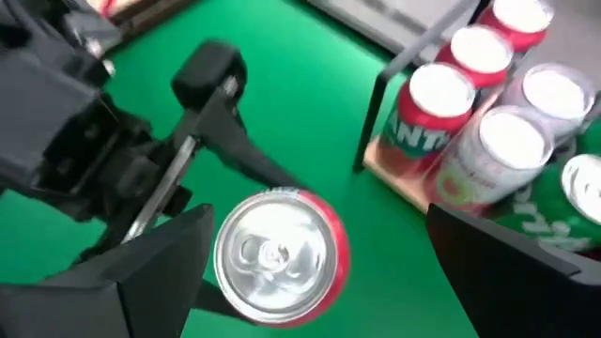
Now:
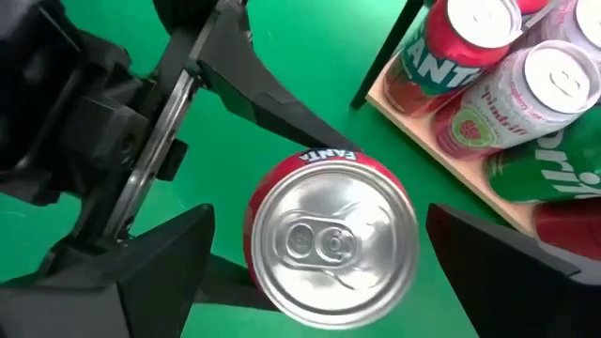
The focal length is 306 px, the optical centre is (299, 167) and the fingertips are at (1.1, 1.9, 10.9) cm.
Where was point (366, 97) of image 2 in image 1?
[363, 162]
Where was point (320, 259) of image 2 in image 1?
[263, 266]
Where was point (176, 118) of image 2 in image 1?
[181, 168]
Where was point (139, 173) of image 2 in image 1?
[150, 202]
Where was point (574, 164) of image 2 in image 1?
[545, 214]
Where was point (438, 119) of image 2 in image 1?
[428, 180]
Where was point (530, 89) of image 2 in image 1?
[487, 147]
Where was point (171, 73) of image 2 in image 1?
[180, 137]
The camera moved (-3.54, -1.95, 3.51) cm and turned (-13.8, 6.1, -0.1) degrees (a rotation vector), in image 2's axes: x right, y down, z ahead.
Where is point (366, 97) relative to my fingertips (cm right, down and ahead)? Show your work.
In image 1: (363, 162)
Lens distortion: small
Without the rotation = (363, 162) rotated by (13.8, -6.1, 0.1) degrees = (331, 87)
Parallax in x = 331 - 366 = -35 px
Pixels from centre = 331 - 299 = 32 px
Depth = (focal length * move right - pixels from centre * move ahead) / parallax = (306 * (-3.54) - 32 * 3.51) / (-35) = (-1083.24 - 112.32) / (-35) = -1195.56 / (-35) = 34.2 cm
Right of the camera = (x - centre x) * depth / focal length = (366 - 299) * 34.2 / 306 = 7.5 cm
Down from the camera = (y - centre y) * depth / focal length = (97 - 167) * 34.2 / 306 = -7.8 cm
Offset = (right, down, depth) - fingertips = (7.5, -7.8, 34.2) - (1.1, 1.9, 10.9) = (6.4, -9.7, 23.3) cm
Between the fingers? no
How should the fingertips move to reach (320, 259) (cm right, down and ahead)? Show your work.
In image 1: (263, 266)
Lens distortion: small
Without the rotation = (263, 266) rotated by (13.8, -6.1, 0.1) degrees = (232, 190)
Parallax in x = 232 - 320 = -88 px
Pixels from centre = 232 - 299 = -67 px
Depth = (focal length * move right - pixels from centre * move ahead) / parallax = (306 * (-3.54) - (-67) * 3.51) / (-88) = (-1083.24 - (-235.17)) / (-88) = -848.07 / (-88) = 9.6 cm
Right of the camera = (x - centre x) * depth / focal length = (320 - 299) * 9.6 / 306 = 0.7 cm
Down from the camera = (y - centre y) * depth / focal length = (259 - 167) * 9.6 / 306 = 2.9 cm
Offset = (right, down, depth) - fingertips = (0.7, 2.9, 9.6) - (1.1, 1.9, 10.9) = (-0.4, 1.0, -1.3) cm
Between the fingers? yes
